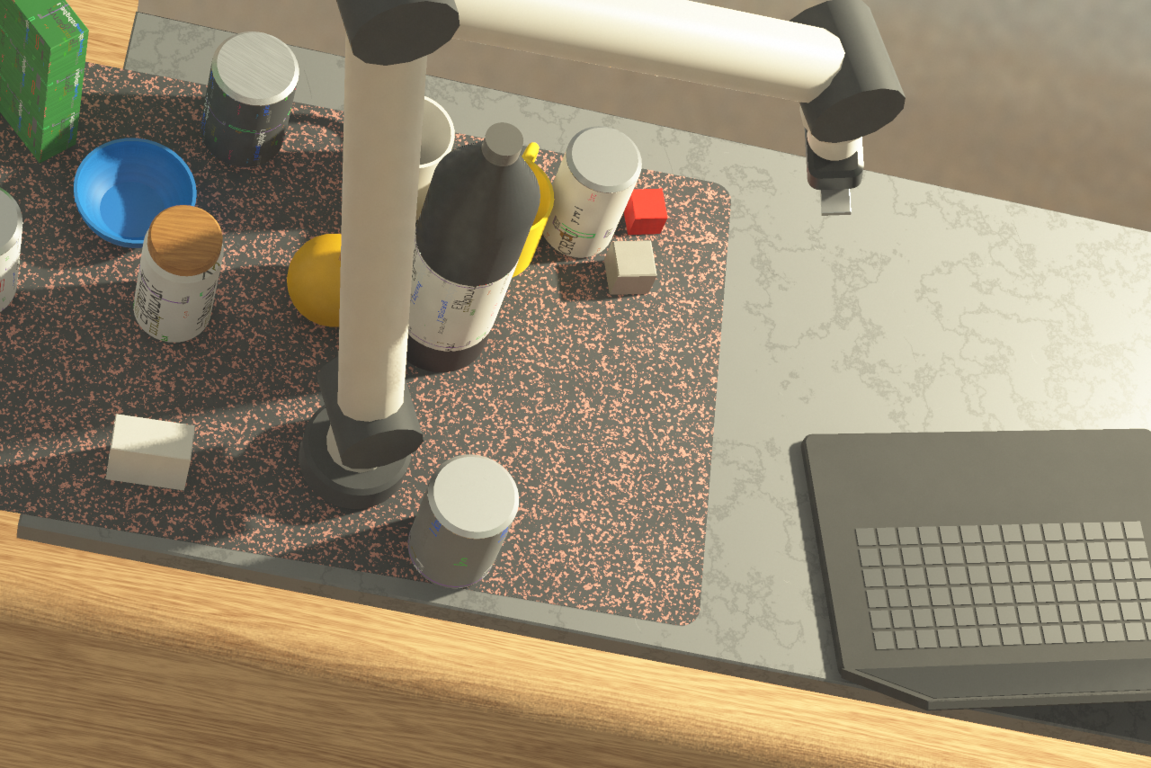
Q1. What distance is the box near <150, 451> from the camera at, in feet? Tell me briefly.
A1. About 7.8 feet from the camera.

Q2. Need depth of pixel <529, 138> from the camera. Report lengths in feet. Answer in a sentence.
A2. The camera is 8.7 feet from pixel <529, 138>.

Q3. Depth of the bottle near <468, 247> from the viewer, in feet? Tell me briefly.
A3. Somewhere near 7.7 feet.

